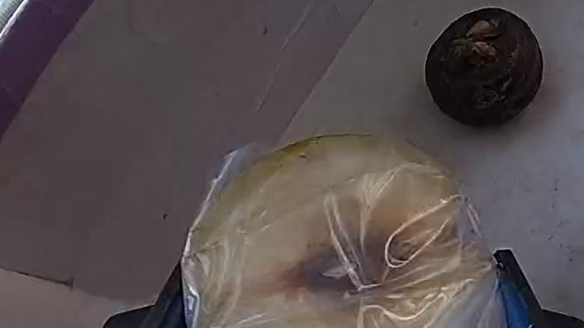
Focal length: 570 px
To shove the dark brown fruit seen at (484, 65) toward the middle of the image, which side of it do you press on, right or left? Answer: Right
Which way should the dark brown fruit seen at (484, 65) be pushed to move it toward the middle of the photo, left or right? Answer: Left
